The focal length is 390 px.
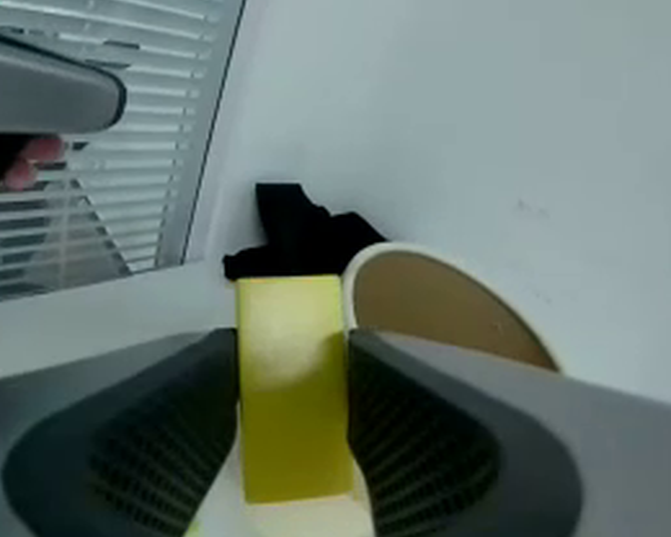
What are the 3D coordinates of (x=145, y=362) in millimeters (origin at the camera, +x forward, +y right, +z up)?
(94, -46, -25)

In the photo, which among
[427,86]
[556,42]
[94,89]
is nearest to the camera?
[94,89]

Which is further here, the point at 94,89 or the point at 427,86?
the point at 427,86

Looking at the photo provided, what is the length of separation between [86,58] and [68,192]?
0.152 m

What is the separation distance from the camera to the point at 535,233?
55.0 cm

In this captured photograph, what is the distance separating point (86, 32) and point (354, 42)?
463mm

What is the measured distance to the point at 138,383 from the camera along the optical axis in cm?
8.3

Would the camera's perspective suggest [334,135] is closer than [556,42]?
No

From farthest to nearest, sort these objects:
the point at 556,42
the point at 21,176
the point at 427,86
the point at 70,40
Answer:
the point at 427,86, the point at 556,42, the point at 70,40, the point at 21,176

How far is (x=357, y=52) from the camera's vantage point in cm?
61.2

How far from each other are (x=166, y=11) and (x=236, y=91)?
12.7 centimetres

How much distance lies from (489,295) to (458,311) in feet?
0.093

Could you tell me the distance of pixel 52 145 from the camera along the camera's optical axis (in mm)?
147

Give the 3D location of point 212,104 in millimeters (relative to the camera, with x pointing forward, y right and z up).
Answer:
(416, -146, 189)

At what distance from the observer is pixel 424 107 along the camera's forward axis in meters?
0.587

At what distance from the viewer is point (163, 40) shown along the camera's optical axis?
1.101 feet

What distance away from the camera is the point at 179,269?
0.512 m

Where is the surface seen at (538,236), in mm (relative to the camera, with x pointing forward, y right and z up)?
(549, 294, 34)

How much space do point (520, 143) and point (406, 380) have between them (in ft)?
1.751

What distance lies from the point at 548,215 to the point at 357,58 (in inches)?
16.08

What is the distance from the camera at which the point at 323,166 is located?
2.112ft

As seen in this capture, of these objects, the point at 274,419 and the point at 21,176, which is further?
the point at 21,176

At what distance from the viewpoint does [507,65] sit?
19.53 inches
